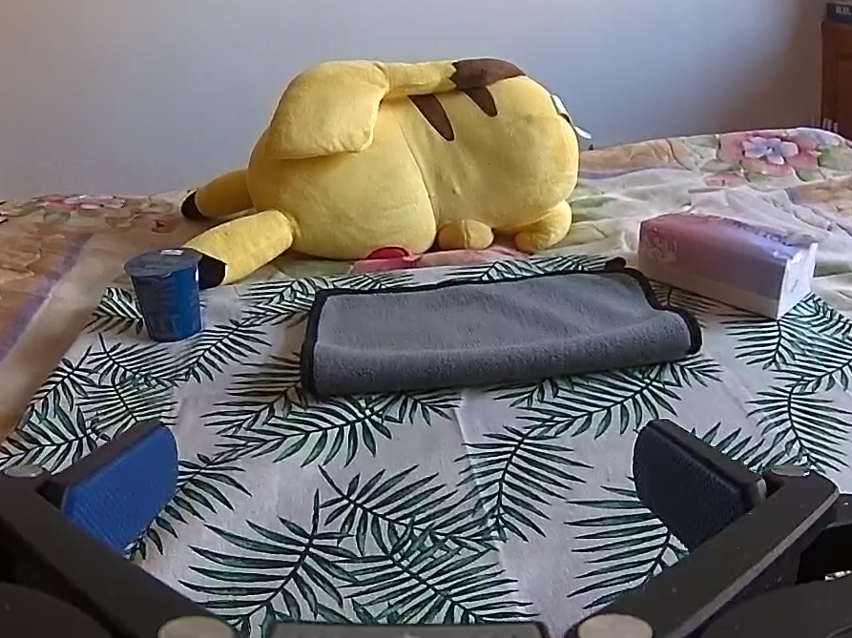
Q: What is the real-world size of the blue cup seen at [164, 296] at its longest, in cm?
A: about 7.9cm
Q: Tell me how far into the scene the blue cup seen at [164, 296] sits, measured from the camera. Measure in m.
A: about 0.562m
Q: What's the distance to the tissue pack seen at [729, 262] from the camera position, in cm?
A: about 57.3cm
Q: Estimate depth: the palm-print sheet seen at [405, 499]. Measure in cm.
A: about 37.8cm
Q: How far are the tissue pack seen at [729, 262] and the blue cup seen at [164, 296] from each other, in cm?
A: about 48.0cm
